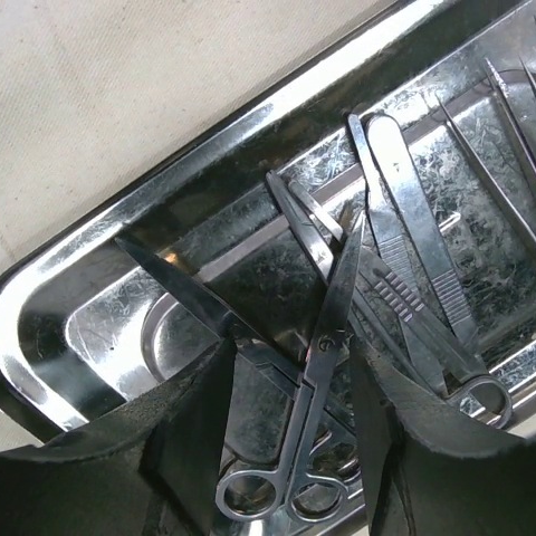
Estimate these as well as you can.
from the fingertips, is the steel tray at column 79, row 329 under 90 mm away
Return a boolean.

True

